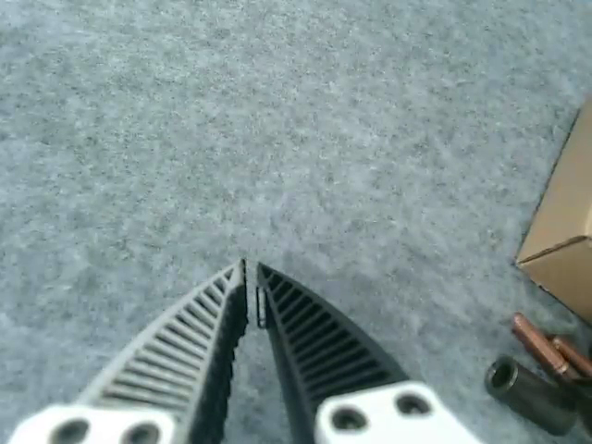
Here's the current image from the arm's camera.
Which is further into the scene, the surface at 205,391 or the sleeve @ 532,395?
The sleeve @ 532,395.
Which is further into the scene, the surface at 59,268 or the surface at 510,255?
The surface at 510,255.
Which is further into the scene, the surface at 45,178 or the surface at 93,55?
The surface at 93,55.
